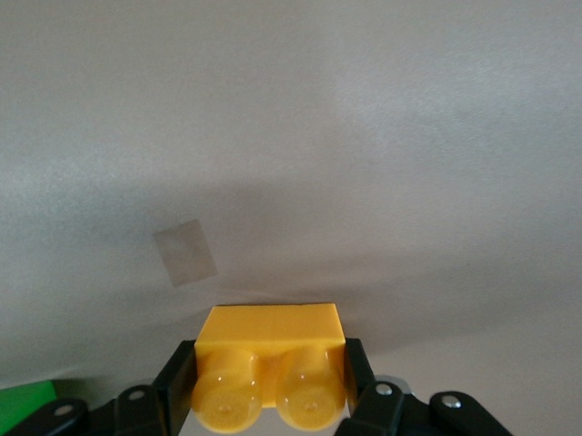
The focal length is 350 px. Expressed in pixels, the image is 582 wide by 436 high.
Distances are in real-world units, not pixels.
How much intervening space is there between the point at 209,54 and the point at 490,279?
17.8cm

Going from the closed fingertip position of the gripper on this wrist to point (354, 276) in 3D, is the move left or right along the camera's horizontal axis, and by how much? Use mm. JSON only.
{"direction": "right", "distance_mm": 41}

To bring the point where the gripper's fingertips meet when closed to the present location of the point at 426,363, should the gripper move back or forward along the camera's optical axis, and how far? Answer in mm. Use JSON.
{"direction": "forward", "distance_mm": 24}

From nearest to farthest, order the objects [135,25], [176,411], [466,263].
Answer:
[176,411] → [135,25] → [466,263]

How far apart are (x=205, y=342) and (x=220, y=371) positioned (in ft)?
0.06

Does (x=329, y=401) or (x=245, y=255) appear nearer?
(x=329, y=401)

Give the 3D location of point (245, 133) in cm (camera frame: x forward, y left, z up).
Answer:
(16.7, 2.3, 4.2)

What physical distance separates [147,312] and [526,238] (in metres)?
0.20

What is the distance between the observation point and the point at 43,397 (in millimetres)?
176

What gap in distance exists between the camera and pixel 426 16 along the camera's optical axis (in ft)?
0.53

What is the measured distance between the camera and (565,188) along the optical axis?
0.576 feet

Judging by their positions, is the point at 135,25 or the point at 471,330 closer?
the point at 135,25

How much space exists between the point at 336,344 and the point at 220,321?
0.05 m

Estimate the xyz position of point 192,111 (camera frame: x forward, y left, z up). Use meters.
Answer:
(0.164, 0.047, 0.052)

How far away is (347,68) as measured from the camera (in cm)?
16.4

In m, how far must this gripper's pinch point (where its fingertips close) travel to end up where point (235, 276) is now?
0.04

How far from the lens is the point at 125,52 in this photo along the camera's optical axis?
0.523 ft

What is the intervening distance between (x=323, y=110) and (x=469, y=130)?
7.2 centimetres

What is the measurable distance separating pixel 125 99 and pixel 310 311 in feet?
0.44

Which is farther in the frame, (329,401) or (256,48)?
(256,48)

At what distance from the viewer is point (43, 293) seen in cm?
17.6

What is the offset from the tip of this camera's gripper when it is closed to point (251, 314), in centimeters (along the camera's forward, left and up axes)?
(0.5, 1.0, 1.8)

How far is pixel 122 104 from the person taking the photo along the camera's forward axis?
0.16 metres

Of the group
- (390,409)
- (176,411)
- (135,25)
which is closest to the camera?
(390,409)

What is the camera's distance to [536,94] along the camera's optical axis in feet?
0.55

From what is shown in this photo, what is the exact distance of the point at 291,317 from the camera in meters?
0.17

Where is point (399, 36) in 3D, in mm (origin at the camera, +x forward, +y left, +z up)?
(162, -49, 86)
